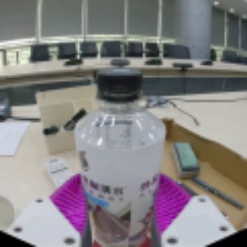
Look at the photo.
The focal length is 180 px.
Depth-wise, point 150,19 or point 5,37: which comes first?
(a) point 150,19
(b) point 5,37
Answer: (b) point 5,37
Find how much deeper point 145,41 is than point 203,153 in this image.
(a) 75.7 feet
(b) 16.9 feet
(c) 8.0 feet
(d) 35.8 feet
Answer: (b) 16.9 feet
Camera-to-point 13,37 range?
(a) 12.3 feet
(b) 7.2 feet
Answer: (a) 12.3 feet
Of point 113,56 and point 156,99, which lies nearer to the camera?
(a) point 113,56
(b) point 156,99
Answer: (b) point 156,99
Between point 150,19 and point 113,56, what's the distance?
(a) 2.3 feet
(b) 3.3 feet
(c) 6.9 feet
(d) 4.8 feet
Answer: (c) 6.9 feet
Say how far point 5,37 is from point 203,153.
(a) 29.9 feet
(b) 17.3 feet
Answer: (b) 17.3 feet
What is the true 3D distance from point 156,99 to point 13,37?
(a) 8.0 feet
(b) 15.9 feet
(c) 31.8 feet
Answer: (b) 15.9 feet
